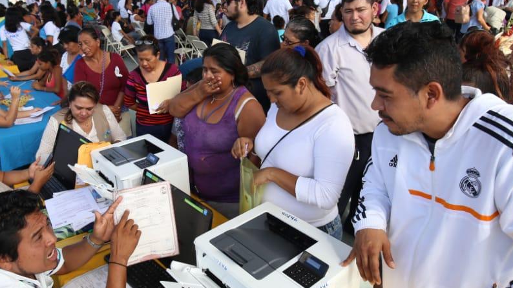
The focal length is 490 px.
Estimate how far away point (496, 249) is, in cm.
96.8
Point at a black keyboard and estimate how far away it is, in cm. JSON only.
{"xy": [150, 283], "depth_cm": 146.3}
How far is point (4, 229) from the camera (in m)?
1.138
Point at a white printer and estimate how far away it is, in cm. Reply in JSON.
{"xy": [269, 279], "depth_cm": 105.9}
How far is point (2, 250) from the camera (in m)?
1.143
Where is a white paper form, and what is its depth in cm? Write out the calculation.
Pixel: (150, 221)
Edge pixels: (143, 185), (157, 257)
Size in the image = √((157 - 143)² + (257 - 185)²) = 73 px
True size ≈ 20.3 cm
Distance from the camera = focal length · true size / size in the image = 490 · 20.3 / 73 = 136.3 cm
